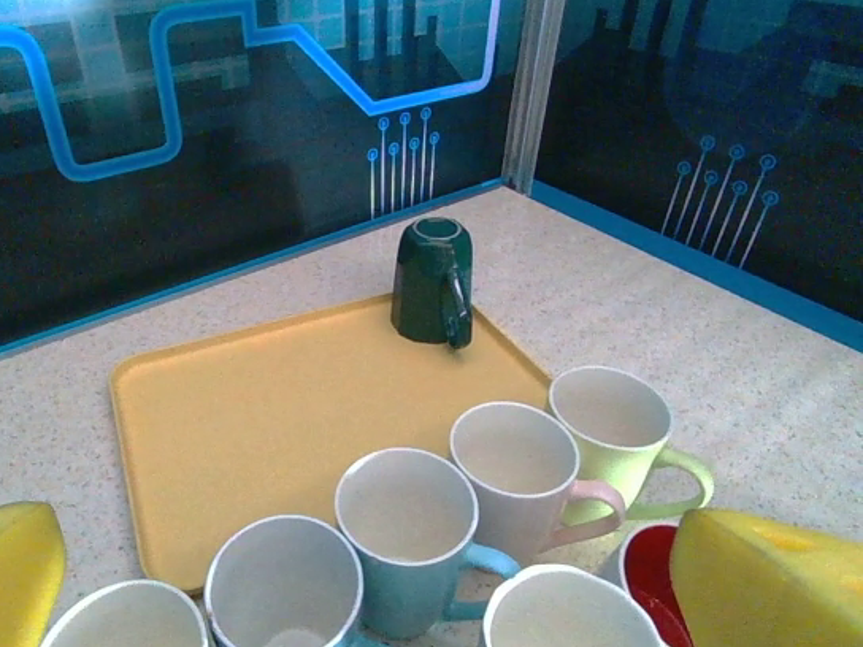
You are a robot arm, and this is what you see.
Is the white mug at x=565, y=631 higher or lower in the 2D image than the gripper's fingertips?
lower
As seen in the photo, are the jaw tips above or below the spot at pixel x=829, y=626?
above
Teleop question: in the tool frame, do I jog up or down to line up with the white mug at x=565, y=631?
down
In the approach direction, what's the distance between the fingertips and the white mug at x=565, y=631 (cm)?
around 14.4 cm
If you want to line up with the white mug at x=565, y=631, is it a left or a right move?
right
